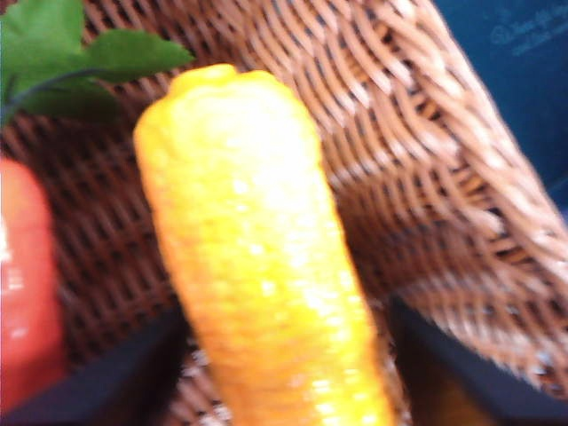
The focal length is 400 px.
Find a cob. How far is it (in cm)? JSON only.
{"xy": [288, 311], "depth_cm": 9.2}
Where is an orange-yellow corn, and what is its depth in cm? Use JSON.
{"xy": [258, 267], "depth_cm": 9.0}
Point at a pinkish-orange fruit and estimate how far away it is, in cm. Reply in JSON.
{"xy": [22, 284], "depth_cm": 9.4}
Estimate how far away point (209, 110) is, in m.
0.09
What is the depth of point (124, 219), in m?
0.13
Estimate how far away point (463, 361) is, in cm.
8.4
